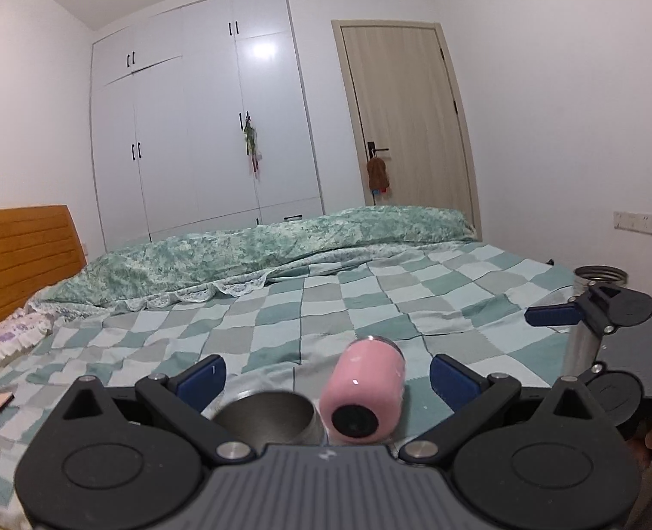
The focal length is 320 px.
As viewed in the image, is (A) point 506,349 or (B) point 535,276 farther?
(B) point 535,276

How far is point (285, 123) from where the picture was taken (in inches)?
83.04

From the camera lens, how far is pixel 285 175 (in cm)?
217.8

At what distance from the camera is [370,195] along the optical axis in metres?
2.264

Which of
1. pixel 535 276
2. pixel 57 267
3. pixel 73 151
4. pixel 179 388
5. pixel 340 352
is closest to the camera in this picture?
pixel 179 388

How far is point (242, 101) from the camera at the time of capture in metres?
2.043

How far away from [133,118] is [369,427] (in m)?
2.615

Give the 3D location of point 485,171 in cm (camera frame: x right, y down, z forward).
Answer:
(122.9, -73.8, 220.6)

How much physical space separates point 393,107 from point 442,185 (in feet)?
2.306

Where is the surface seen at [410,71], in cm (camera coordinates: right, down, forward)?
(65.1, -151.3, 211.6)

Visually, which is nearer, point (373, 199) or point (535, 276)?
point (535, 276)

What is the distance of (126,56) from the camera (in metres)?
1.835

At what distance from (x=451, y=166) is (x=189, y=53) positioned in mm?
2220

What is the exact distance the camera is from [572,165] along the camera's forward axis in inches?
51.78

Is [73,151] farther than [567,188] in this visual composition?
Yes

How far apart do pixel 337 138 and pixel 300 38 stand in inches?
34.53

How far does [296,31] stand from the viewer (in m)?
1.973

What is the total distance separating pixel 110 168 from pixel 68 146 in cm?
43.0

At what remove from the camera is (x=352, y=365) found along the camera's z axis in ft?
1.038

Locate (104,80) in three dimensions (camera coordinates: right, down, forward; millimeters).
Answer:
(-1832, -1553, 1851)

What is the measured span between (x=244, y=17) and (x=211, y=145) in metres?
1.114

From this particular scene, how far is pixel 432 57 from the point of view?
6.907 ft

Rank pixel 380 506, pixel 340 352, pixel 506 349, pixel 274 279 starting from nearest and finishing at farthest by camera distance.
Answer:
pixel 380 506, pixel 506 349, pixel 340 352, pixel 274 279
